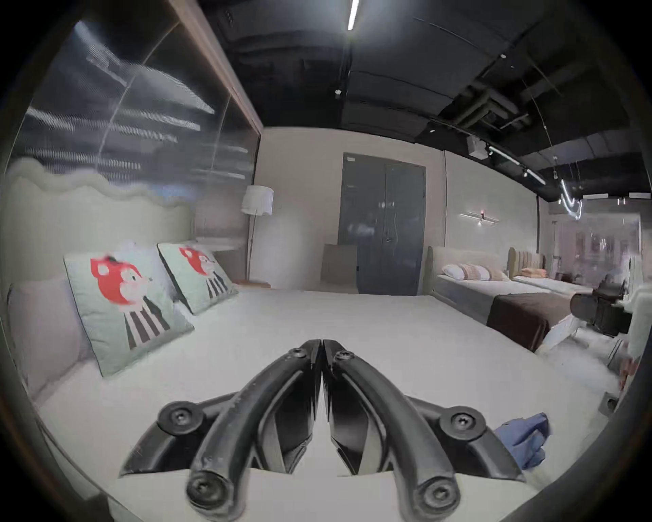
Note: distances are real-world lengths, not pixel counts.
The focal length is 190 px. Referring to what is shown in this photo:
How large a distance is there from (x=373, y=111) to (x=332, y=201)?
58.93 inches

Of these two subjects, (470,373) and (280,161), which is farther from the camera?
(280,161)

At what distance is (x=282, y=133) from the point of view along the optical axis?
2705 mm

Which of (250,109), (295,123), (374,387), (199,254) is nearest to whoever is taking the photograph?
(374,387)

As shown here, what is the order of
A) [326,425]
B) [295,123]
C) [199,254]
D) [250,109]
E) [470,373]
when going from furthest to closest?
[295,123], [250,109], [199,254], [470,373], [326,425]

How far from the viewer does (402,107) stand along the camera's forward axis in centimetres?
193.2

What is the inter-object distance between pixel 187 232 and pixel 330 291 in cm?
132.6

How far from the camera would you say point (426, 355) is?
0.572 meters

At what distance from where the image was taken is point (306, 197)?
281.1 centimetres

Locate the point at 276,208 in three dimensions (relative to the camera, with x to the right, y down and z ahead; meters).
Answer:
(-0.757, -0.782, 2.794)

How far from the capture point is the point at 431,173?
2.838 m

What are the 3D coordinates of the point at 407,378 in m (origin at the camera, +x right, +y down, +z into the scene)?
(0.233, 0.339, 0.460)

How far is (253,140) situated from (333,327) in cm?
295.0

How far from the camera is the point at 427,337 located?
712 millimetres

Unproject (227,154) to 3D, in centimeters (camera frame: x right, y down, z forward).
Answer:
(-114.2, -122.0, 182.7)

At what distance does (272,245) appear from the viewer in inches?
111.04

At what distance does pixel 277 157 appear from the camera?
2739 mm

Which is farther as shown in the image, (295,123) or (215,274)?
(295,123)

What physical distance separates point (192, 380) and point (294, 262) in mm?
2534

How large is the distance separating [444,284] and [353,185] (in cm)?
203.1

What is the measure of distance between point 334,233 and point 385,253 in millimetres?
863

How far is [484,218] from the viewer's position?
2911mm

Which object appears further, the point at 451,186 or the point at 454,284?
the point at 451,186
